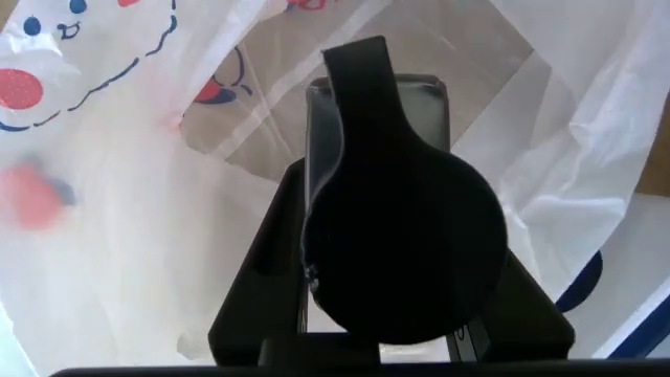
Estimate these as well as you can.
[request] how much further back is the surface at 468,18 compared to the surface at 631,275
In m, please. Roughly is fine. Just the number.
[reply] 0.05
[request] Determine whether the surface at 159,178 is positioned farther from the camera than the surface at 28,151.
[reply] yes
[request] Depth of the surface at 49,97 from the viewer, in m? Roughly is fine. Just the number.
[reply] 0.11
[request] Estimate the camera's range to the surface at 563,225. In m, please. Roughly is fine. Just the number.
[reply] 0.14
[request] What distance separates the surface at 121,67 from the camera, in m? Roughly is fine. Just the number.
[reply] 0.12
